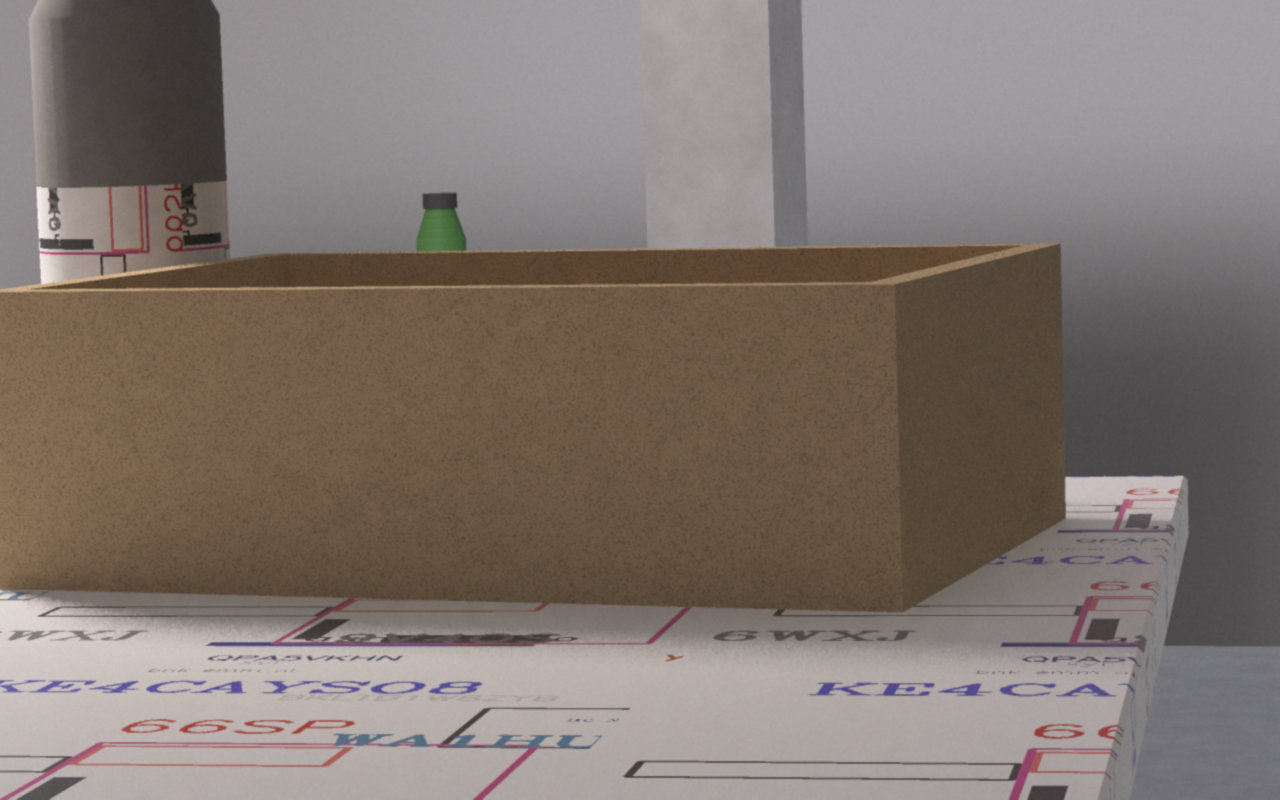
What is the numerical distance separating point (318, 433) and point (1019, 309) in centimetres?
29.9

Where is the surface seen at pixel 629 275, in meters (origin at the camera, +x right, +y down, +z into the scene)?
(-0.005, -0.056, 1.529)

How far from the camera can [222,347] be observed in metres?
1.327

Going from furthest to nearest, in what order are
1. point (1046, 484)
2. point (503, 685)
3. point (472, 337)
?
point (1046, 484)
point (472, 337)
point (503, 685)

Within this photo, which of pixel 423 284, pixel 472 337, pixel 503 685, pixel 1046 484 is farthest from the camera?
pixel 423 284

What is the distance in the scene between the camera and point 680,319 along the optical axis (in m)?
1.260

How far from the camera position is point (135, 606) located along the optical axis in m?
1.314

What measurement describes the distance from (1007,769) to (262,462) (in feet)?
1.479

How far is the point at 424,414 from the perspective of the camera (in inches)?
51.16

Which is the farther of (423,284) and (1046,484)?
(423,284)

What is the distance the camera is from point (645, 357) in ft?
4.153

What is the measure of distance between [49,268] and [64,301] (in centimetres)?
22.7

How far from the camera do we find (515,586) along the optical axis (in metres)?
1.294

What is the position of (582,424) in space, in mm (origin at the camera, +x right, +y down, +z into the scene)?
(-22, 9, 1277)

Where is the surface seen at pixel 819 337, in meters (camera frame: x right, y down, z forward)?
(0.066, -0.023, 1.242)

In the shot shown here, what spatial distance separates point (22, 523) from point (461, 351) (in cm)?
20.6

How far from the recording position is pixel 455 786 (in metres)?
0.960

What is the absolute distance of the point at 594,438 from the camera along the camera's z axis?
127.6cm

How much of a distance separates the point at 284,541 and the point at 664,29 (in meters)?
2.000

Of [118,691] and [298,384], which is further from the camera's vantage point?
[298,384]

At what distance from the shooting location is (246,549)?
133.2 centimetres

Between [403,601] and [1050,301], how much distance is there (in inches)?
12.91
